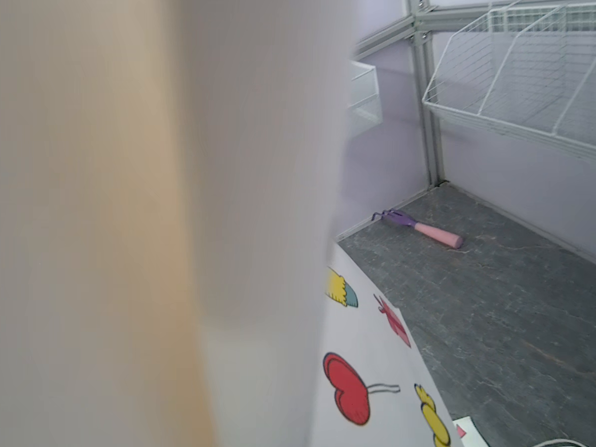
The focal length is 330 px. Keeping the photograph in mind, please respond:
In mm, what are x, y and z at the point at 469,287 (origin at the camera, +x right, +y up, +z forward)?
(315, -113, 673)

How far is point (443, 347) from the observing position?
599 mm

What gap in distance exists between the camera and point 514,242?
721 mm

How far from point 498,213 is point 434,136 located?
22.3cm

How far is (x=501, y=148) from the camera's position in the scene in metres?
0.73

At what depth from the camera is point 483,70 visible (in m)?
0.67

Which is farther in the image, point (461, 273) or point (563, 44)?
point (461, 273)

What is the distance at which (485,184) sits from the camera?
2.659 feet

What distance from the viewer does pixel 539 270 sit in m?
0.66

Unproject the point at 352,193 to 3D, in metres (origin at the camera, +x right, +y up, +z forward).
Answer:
(0.134, 0.073, 0.885)

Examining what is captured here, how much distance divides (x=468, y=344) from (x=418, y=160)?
47.1 centimetres

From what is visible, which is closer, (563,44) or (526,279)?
(563,44)

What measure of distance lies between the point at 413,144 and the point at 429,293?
37.6 centimetres

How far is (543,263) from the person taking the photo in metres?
0.67

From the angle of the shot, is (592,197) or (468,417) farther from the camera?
(592,197)

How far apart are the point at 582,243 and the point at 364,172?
426 mm

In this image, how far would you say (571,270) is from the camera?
2.109 ft
